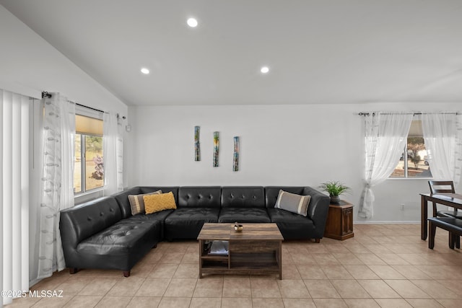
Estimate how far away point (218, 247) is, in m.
2.512
